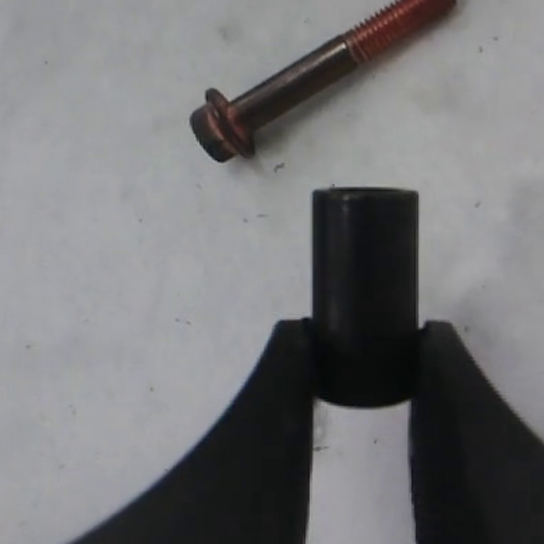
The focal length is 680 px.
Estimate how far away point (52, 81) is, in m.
0.208
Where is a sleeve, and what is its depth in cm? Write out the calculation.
Location: (367, 254)
Edge pixels: (364, 187), (364, 406)
Apparent size = 406 − 187 = 219 px
Actual size ≈ 3.5 cm
Distance from the camera = focal length × actual size ÷ apparent size = 680 × 3.5 ÷ 219 = 10.9 cm
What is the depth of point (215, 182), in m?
0.188
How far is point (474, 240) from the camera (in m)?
0.167
